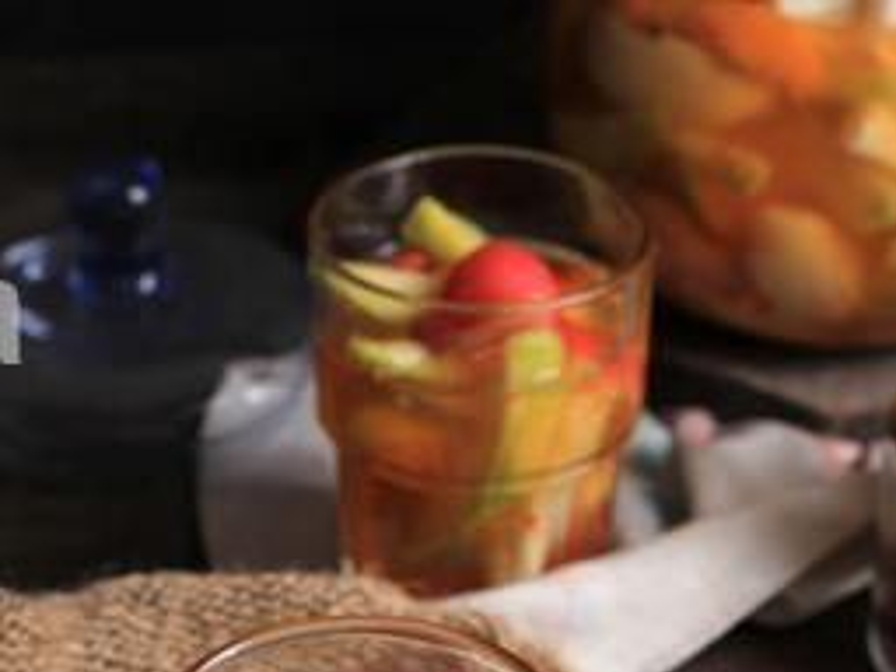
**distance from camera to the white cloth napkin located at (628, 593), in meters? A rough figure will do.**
0.99

